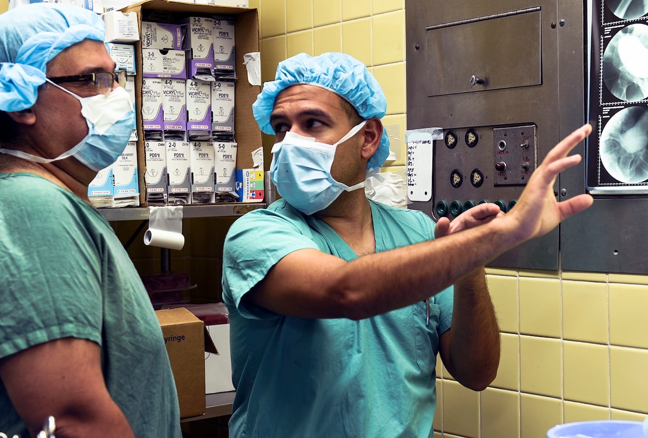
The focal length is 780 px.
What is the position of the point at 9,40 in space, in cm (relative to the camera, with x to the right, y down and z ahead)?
(-56, -32, 138)

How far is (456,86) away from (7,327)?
5.00 ft

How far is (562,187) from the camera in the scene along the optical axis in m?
2.05

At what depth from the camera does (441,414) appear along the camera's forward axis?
2404mm

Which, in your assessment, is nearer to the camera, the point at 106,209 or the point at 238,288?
the point at 238,288

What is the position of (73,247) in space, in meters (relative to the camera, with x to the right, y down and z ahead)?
(-0.40, 0.04, 1.24)

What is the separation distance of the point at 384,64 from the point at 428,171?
0.41 metres

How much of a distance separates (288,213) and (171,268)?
6.21ft

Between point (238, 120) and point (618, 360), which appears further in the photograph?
point (238, 120)

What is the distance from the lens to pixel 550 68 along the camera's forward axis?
2.06 metres

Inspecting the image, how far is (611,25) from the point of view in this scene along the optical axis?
195cm

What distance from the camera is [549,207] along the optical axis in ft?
4.14

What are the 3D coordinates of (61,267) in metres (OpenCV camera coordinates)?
(-0.41, 0.08, 1.22)

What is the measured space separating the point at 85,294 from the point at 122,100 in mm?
428

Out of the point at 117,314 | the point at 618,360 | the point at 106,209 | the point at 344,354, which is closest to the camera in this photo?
the point at 117,314

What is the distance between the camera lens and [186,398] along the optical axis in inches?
101

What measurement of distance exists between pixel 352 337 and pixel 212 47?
1.56 m

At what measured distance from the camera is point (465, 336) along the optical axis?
171 centimetres

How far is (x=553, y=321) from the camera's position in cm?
211

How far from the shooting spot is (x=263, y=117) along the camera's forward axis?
1.88 m

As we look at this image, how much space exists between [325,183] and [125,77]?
123 cm

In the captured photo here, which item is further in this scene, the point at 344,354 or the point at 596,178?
the point at 596,178

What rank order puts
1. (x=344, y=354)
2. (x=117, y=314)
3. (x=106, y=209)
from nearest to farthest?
1. (x=117, y=314)
2. (x=344, y=354)
3. (x=106, y=209)
